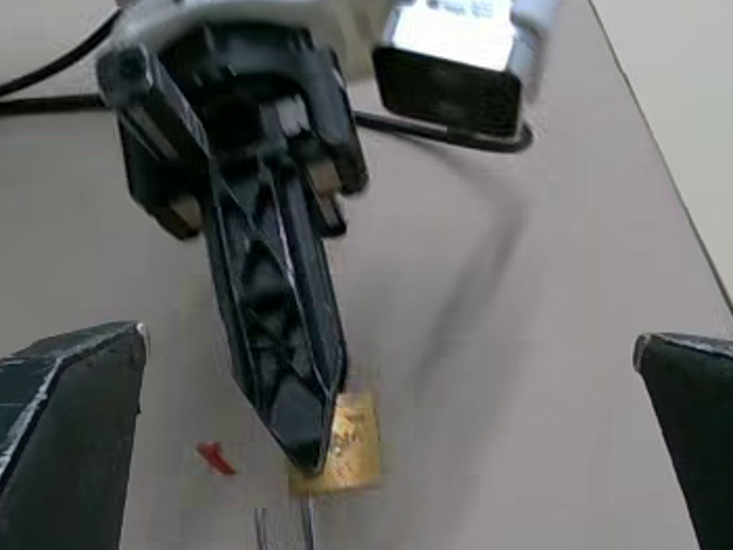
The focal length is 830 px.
- distance camera point (493, 341)
Tell me briefly.
- Depth: 31.3 cm.
- Depth of point (333, 331) from the viewer? Tell me briefly.
- Depth: 20.4 cm.
- How far away does point (475, 42) sit from the point where this was shot? Tell me briefly.
- 20.9 cm or so.
- Has point (245, 233) got more than 9.8 cm of space between it and the camera? Answer yes or no.
- yes
